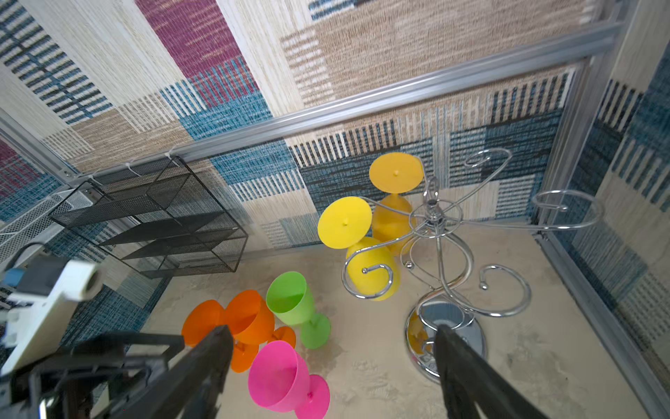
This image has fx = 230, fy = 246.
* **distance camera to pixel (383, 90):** 40.8cm
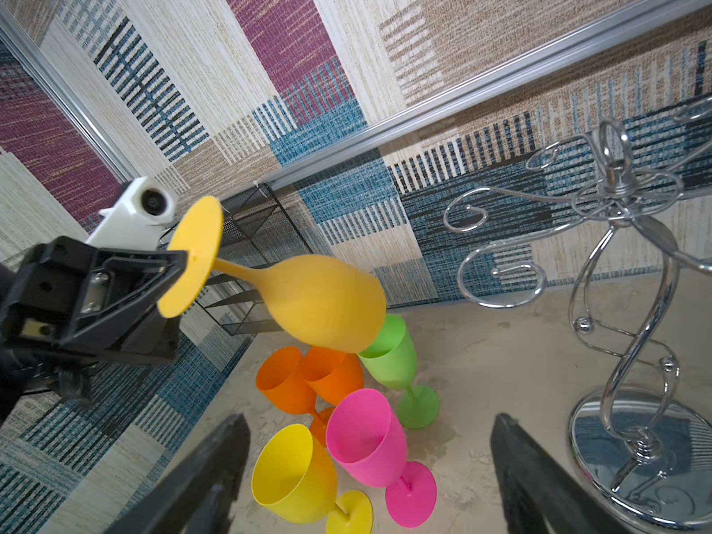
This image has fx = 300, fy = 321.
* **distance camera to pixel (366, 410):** 39.2cm
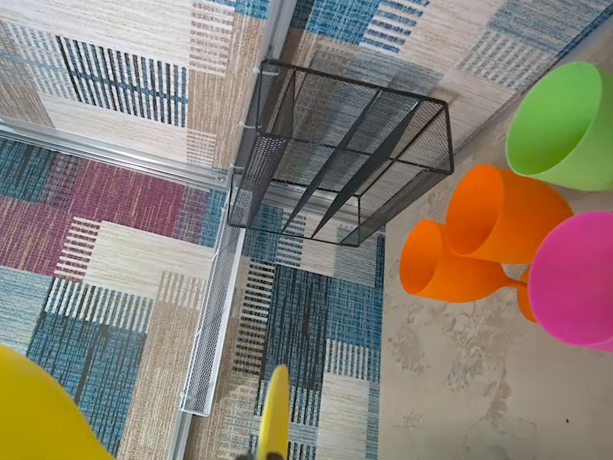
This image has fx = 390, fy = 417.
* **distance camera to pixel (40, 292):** 73.8cm
